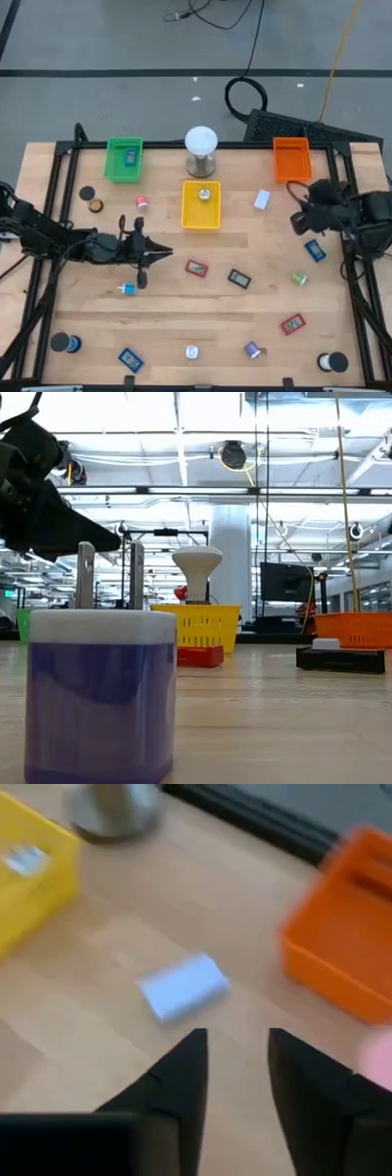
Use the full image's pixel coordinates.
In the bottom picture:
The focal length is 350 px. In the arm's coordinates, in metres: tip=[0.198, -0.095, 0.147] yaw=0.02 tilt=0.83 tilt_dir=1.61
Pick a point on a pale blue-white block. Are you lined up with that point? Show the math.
Pale blue-white block: pixel (185, 986)
Where the gripper would land if lowered vertically: (224, 1110)
Error right in the image ~ -0.028 m
Error up in the image ~ 0.092 m
Image right, in the arm's axes = (cos(yaw), sin(yaw)) = (cos(0.02), sin(0.02)) = (1.000, 0.020)
Image up, in the arm's axes = (-sin(yaw), cos(yaw)) = (-0.020, 1.000)
Move = error right * image right + error up * image up = -0.028 * (1.000, 0.020) + 0.092 * (-0.020, 1.000) = (-0.030, 0.091) m
Target = tip + move = (0.198, -0.095) + (-0.030, 0.091) = (0.168, -0.004) m
Distance to move = sqrt((-0.030)**2 + 0.091**2) = 0.096 m
Lined up (within 0.02 m)? 0.096 >= 0.02, so no
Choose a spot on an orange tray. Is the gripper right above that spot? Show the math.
Orange tray: pixel (383, 939)
Where the gripper would land if lowered vertically: (224, 1110)
Error right in the image ~ 0.150 m
Error up in the image ~ 0.148 m
Image right, in the arm's axes = (cos(yaw), sin(yaw)) = (cos(0.02), sin(0.02)) = (1.000, 0.020)
Image up, in the arm's axes = (-sin(yaw), cos(yaw)) = (-0.020, 1.000)
Move = error right * image right + error up * image up = 0.150 * (1.000, 0.020) + 0.148 * (-0.020, 1.000) = (0.147, 0.151) m
Target = tip + move = (0.198, -0.095) + (0.147, 0.151) = (0.345, 0.056) m
Distance to move = sqrt(0.147**2 + 0.151**2) = 0.211 m
Lined up (within 0.02 m)? 0.211 >= 0.02, so no
